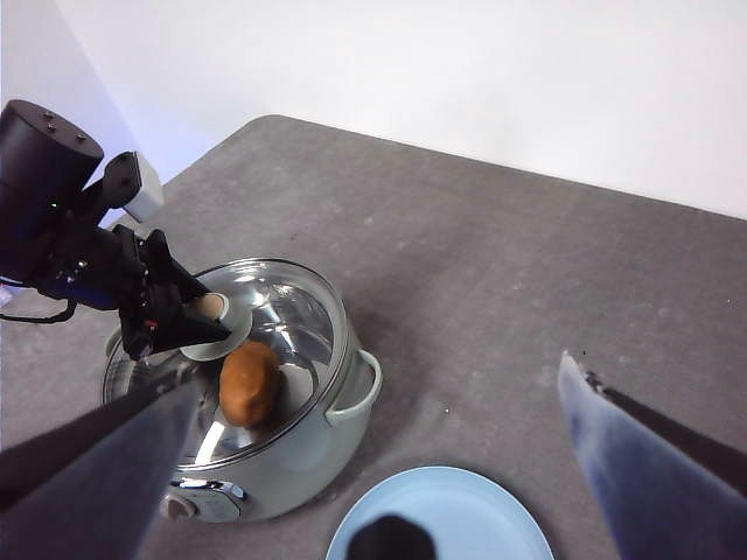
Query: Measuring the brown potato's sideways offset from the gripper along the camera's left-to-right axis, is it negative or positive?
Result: Negative
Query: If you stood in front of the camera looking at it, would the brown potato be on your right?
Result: Yes
